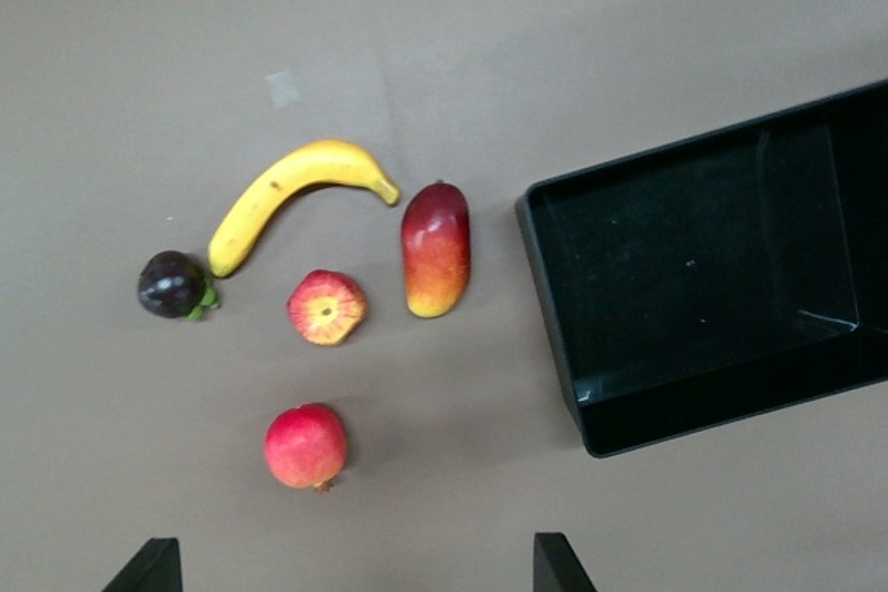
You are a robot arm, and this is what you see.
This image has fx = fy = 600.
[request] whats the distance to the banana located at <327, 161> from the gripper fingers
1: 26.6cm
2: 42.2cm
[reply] 2
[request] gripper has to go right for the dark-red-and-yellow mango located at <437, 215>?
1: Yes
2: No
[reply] 1
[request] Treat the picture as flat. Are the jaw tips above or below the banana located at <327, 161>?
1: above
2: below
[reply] 2
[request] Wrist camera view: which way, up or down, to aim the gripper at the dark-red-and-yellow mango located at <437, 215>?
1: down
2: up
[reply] 2
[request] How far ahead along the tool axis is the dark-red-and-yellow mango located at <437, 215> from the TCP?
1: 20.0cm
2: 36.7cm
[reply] 2
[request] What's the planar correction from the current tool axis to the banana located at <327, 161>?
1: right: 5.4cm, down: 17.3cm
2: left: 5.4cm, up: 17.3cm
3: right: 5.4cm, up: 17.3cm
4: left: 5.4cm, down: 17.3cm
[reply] 2
